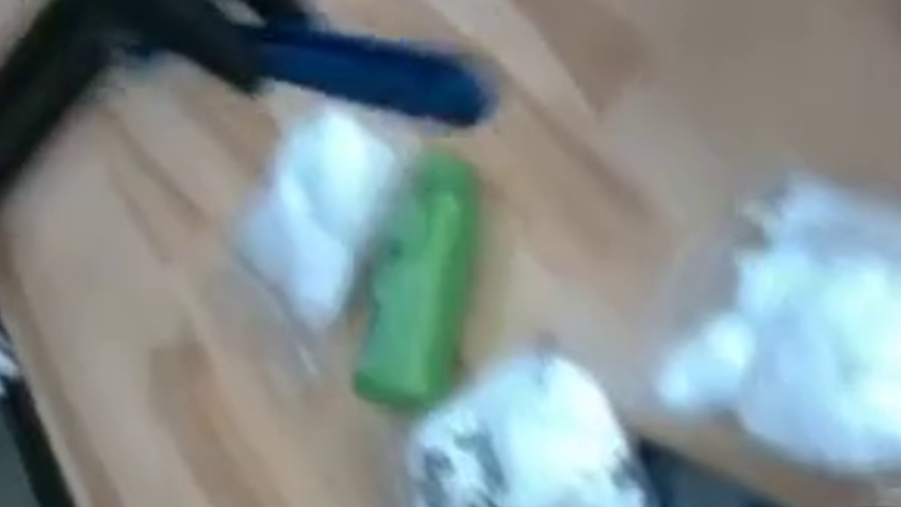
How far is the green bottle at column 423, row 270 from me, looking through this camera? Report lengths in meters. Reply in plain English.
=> The camera is separated from the green bottle at column 423, row 270 by 0.367 meters.
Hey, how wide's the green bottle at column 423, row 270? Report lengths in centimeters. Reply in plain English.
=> To fit around the green bottle at column 423, row 270, the fingers should spread 3.3 centimeters.
